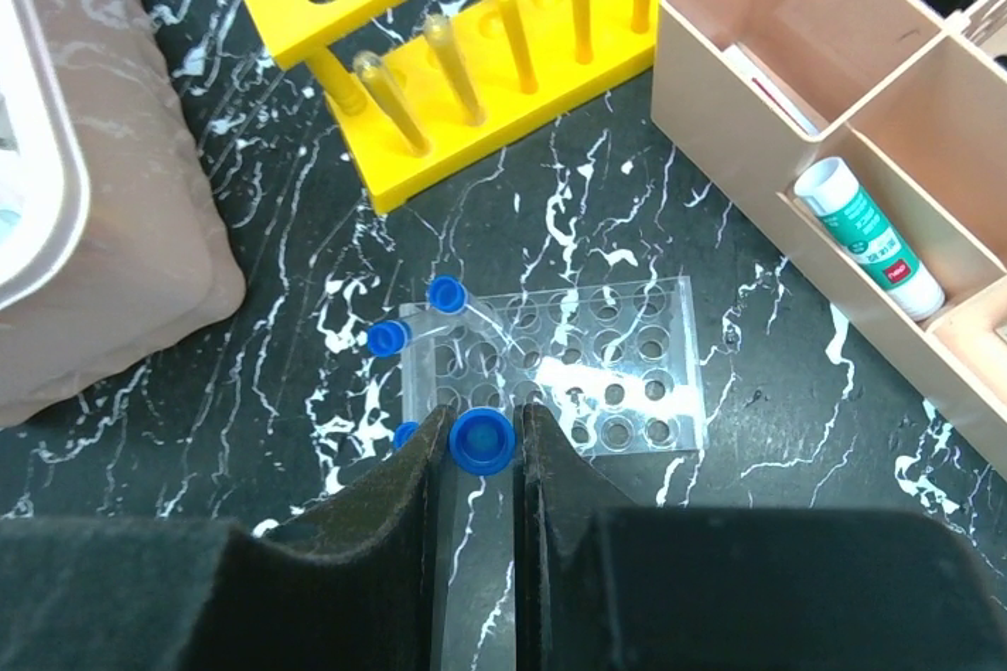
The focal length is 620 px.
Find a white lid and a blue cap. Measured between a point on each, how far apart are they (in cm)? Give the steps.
White lid: at (826, 184), depth ≈ 22.9 cm
Blue cap: at (477, 438), depth ≈ 13.4 cm
Difference across the image ≈ 14.8 cm
Depth difference = 22.9 - 13.4 = 9.5 cm
Straight-line distance = √(difference across the image² + depth difference²) = √(14.8² + 9.5²) = 17.6 cm
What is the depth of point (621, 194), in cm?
31.2
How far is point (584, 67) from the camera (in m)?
0.310
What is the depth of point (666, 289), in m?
0.299
